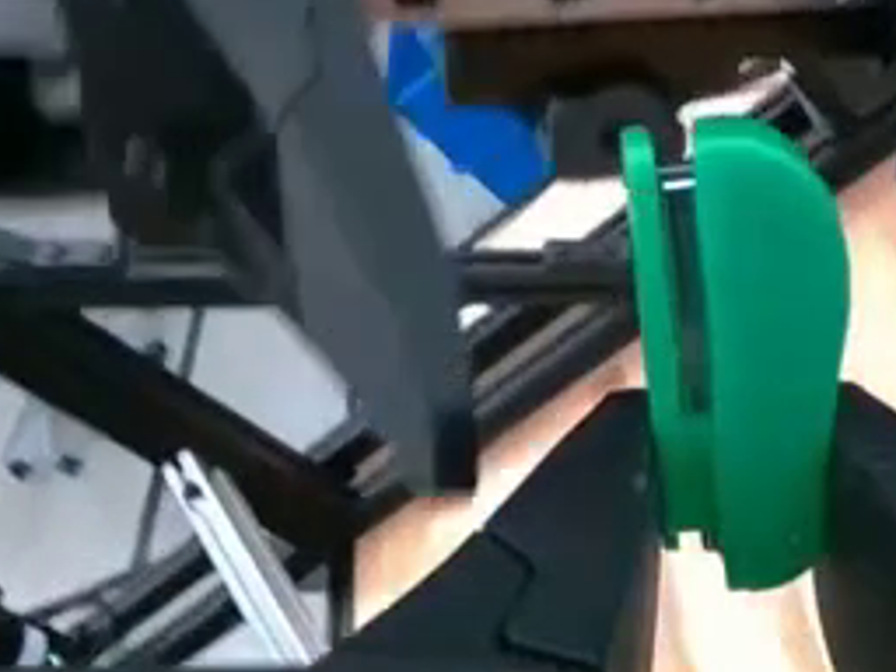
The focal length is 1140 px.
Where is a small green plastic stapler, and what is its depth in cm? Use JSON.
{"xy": [740, 344], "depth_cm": 9.5}
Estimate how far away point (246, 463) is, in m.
0.566
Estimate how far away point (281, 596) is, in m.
0.543
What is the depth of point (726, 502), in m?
0.098
